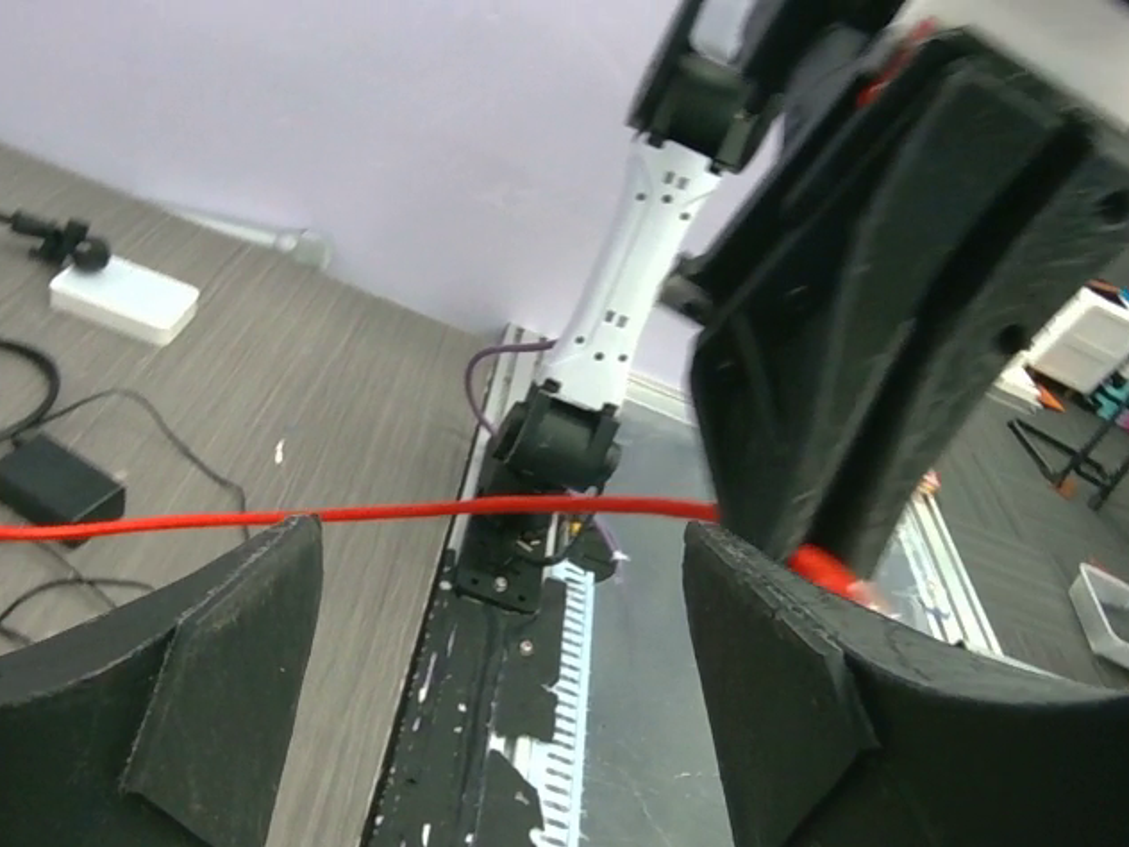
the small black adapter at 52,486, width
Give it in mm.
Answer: Width-wise, the small black adapter at 52,486 comes in at 50 mm.
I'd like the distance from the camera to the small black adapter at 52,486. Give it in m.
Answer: The camera is separated from the small black adapter at 52,486 by 0.496 m.
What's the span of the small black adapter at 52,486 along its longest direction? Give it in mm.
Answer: From one end to the other, the small black adapter at 52,486 is roughly 77 mm.
